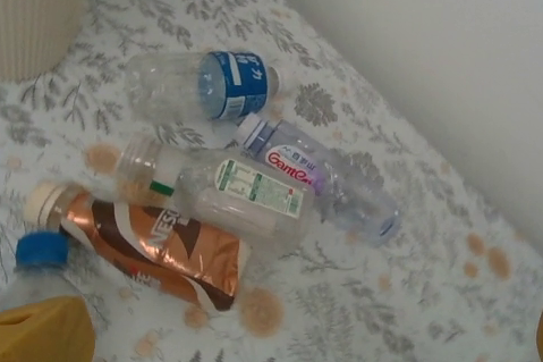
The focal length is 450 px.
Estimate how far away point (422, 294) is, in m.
0.48
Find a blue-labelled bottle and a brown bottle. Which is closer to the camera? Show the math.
Blue-labelled bottle: pixel (184, 86), depth ≈ 39.7 cm
Brown bottle: pixel (189, 259), depth ≈ 31.8 cm
Comparison: 31.8 < 39.7
Answer: brown bottle
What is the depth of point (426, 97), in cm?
62.7
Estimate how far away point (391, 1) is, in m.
0.57
